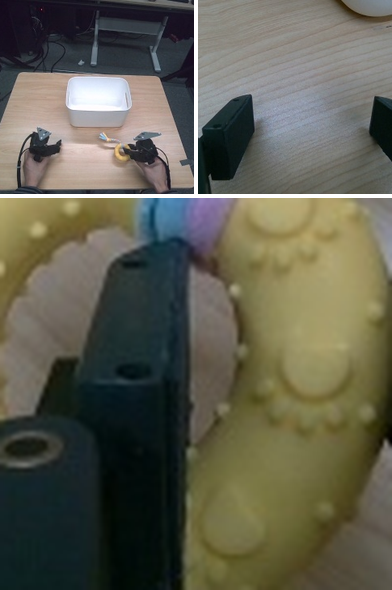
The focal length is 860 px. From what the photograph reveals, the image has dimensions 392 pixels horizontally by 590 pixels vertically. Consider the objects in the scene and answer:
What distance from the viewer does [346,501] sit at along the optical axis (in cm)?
9.4

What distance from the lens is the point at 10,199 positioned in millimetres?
101

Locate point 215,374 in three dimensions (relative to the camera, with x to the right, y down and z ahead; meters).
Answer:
(0.003, -0.004, 0.143)

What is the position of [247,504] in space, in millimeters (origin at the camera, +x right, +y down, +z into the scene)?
(6, 11, 93)

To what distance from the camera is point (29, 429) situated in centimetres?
7.4

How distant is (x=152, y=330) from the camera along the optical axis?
3.20 inches

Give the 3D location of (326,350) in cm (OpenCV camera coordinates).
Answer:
(1.4, -0.5, 9.2)

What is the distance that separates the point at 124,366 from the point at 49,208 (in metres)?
0.035

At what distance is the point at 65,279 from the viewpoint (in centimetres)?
14.6

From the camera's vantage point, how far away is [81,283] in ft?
0.476

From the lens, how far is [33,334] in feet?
0.473

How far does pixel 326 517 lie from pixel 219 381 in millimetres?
52

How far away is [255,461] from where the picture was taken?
3.69 inches

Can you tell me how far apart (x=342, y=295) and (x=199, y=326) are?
5.7 centimetres

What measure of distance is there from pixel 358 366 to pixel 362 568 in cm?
4.8

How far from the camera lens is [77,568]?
6.0 cm
